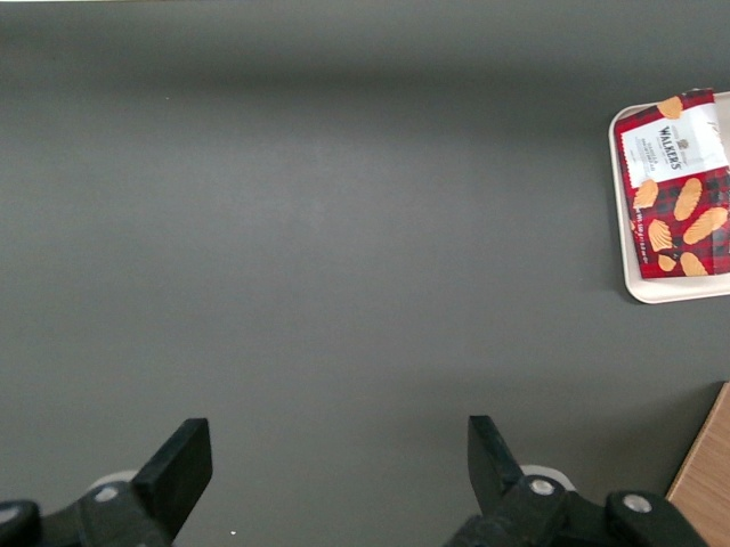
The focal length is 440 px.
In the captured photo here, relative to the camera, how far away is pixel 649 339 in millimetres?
602

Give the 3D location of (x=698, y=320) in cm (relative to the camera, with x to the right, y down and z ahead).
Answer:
(44.9, 5.6, 59.8)

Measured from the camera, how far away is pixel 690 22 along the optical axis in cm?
58.4

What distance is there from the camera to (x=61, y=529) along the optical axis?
0.324 ft

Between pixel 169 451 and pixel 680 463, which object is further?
pixel 680 463

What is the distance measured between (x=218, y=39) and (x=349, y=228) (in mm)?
325

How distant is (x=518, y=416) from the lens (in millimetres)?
615

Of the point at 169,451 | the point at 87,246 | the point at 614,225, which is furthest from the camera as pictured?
the point at 87,246

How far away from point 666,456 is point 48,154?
3.197ft

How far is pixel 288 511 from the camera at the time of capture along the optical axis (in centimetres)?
64.0

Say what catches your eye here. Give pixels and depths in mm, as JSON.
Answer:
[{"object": "tray", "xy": [639, 285], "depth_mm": 597}, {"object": "box", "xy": [675, 188], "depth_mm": 533}]

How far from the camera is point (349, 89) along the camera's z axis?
612mm

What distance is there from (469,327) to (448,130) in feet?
0.90

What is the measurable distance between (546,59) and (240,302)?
0.54 m

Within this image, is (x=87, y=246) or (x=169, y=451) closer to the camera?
(x=169, y=451)

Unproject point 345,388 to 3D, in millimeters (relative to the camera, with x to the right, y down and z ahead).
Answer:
(-33, 154, 628)

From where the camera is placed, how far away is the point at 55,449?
0.66m

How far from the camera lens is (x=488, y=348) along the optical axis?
61.4 cm
